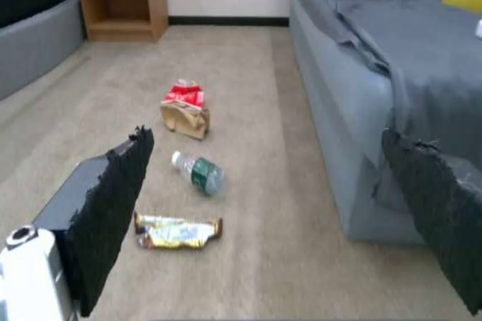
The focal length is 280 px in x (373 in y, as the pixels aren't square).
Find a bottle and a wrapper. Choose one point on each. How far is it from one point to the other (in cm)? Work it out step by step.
Bottle: at (200, 172), depth ≈ 72.1 cm
Wrapper: at (179, 231), depth ≈ 63.9 cm
Difference across the image ≈ 10.0 cm
Depth difference = 72.1 − 63.9 = 8.2 cm
Distance = √(difference across the image² + depth difference²) = √(10.0² + 8.2²) = 12.9 cm
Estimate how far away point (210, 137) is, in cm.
94.1
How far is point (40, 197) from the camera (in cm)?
72.2
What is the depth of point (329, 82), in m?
0.679
